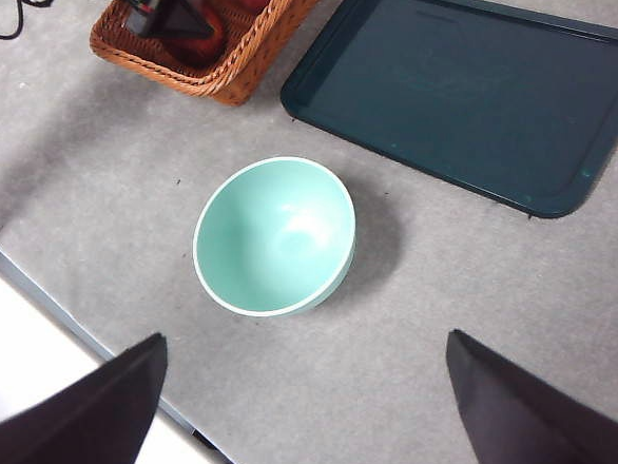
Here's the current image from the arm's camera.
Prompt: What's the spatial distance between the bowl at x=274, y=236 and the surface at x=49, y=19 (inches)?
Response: 18.9 inches

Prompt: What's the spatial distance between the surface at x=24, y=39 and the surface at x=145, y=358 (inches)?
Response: 26.6 inches

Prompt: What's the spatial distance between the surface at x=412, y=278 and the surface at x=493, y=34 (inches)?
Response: 8.6 inches

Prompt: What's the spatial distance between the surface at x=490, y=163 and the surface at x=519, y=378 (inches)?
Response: 11.3 inches

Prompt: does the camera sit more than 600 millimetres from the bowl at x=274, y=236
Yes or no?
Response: No

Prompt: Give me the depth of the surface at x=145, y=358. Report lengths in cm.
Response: 10.7 centimetres

